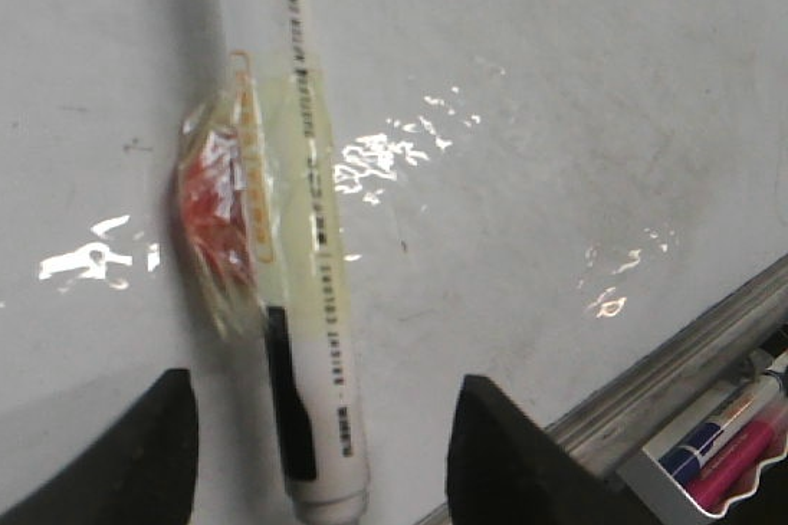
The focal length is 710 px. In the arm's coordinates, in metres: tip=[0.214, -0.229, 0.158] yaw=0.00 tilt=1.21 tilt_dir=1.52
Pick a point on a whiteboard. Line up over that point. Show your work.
Whiteboard: at (555, 78)
Spot straight below the gripper: (326, 423)
Gap right in the image ~ 0.062 m
Gap up in the image ~ 0.109 m
Image right, in the arm's axes = (cos(yaw), sin(yaw)) = (cos(0.00), sin(0.00)) = (1.000, 0.000)
Image up, in the arm's axes = (-sin(yaw), cos(yaw)) = (0.000, 1.000)
Move = gap right * image right + gap up * image up = 0.062 * (1.000, 0.000) + 0.109 * (0.000, 1.000) = (0.062, 0.109) m
Target = tip + move = (0.214, -0.229) + (0.062, 0.109) = (0.276, -0.120) m
Distance to move = sqrt(0.062**2 + 0.109**2) = 0.125 m
Lined up to begin with (within 0.02 m)? 0.125 >= 0.02, so no
